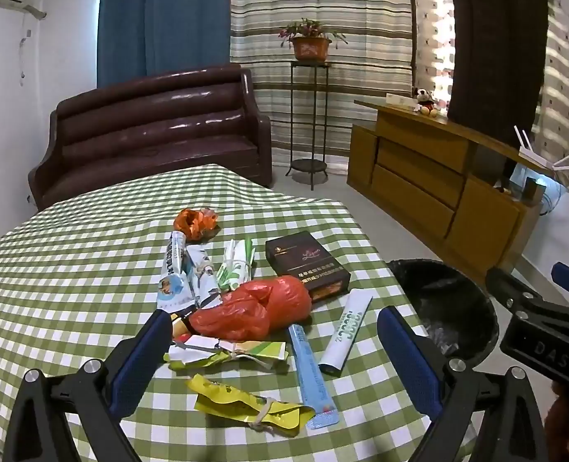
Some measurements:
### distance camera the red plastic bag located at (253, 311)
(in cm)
18.7

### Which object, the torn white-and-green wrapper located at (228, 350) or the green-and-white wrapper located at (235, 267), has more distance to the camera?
green-and-white wrapper

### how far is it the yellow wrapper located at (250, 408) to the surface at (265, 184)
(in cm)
178.5

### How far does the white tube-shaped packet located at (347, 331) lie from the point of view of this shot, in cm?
19.7

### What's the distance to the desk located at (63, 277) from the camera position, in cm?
24.5

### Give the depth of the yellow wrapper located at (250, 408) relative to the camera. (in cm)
13.7

